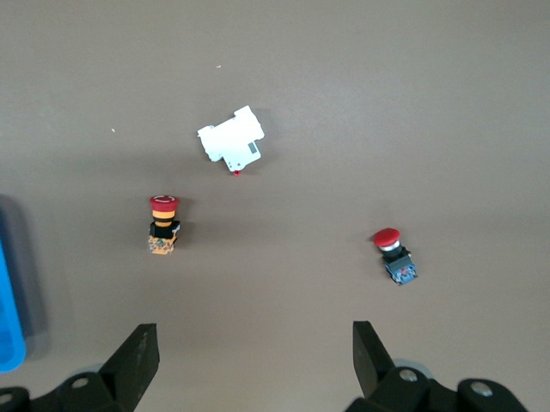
(1) Approach-axis distance from fingertips to the orange-based button at (162,225), please. (in centimeters)
Solution: 29.1 cm.
(2) How far ahead, along the approach direction, is the white breaker at (231,139) from the gripper fingers (centimeters)?
Solution: 27.6 cm.
(3) Before grasping the white breaker at (231,139), what lateral and vertical alignment move is needed (centimeters)?
Solution: Left by 4.4 cm; up by 11.5 cm.
